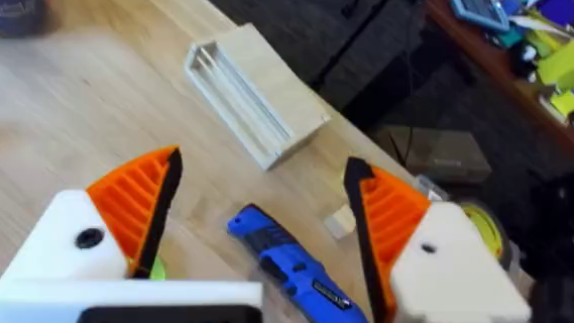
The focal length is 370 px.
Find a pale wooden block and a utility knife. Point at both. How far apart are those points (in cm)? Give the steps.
Pale wooden block: at (251, 93), depth ≈ 49.5 cm
Utility knife: at (297, 267), depth ≈ 39.8 cm
Gap across the image ≈ 20.7 cm
Depth gap = 49.5 - 39.8 = 9.7 cm
Total distance = sqrt(gap across the image^2 + depth gap^2) = sqrt(20.7^2 + 9.7^2) = 22.9 cm
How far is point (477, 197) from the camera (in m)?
2.032
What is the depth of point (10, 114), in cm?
39.7
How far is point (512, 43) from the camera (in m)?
1.244
